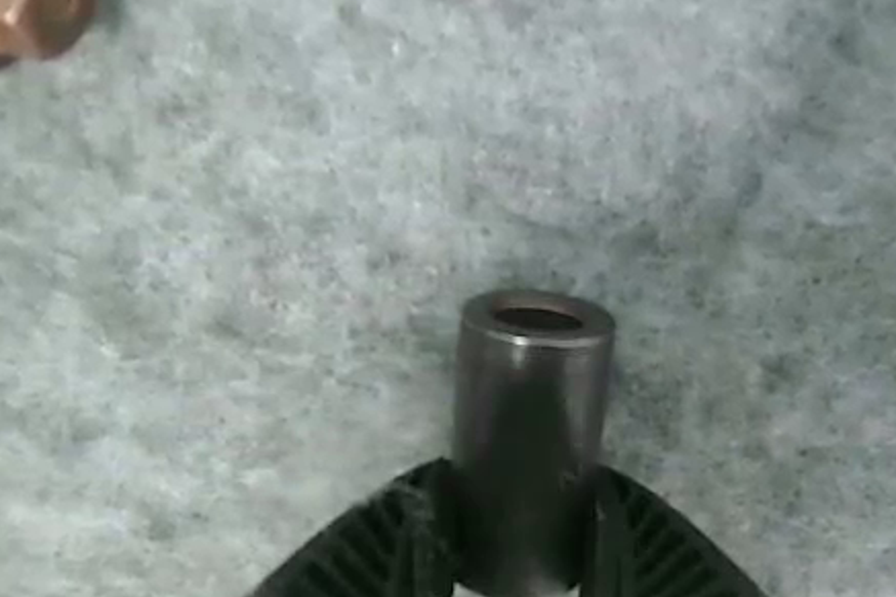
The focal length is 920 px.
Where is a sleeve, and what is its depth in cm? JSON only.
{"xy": [534, 409], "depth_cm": 10.7}
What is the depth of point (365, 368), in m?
0.124
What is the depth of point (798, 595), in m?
0.132
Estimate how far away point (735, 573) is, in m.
0.104
